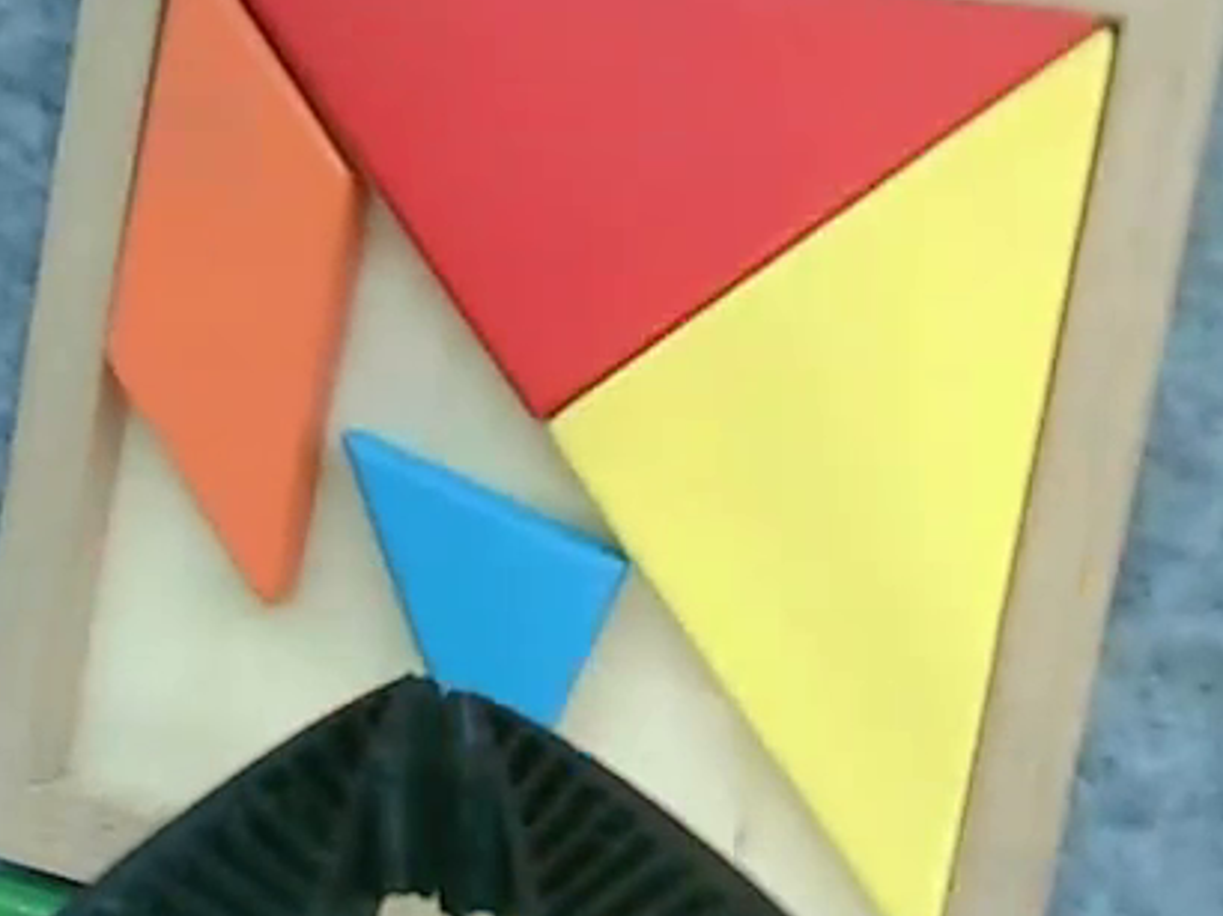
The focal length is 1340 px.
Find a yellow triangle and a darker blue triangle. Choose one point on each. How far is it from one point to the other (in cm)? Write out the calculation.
Yellow triangle: at (809, 463), depth ~ 13.6 cm
Darker blue triangle: at (505, 592), depth ~ 14.5 cm
Offset in the image plane ~ 3.4 cm
Depth offset = 14.5 - 13.6 = 0.9 cm
Straight-line distance = sqrt(offset in the image plane**2 + depth offset**2) = sqrt(3.4**2 + 0.9**2) = 3.5 cm
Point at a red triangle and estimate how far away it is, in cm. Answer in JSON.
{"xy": [598, 135], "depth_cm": 14.0}
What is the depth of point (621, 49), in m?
0.140
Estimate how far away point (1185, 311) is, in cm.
13.8
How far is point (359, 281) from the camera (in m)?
0.154
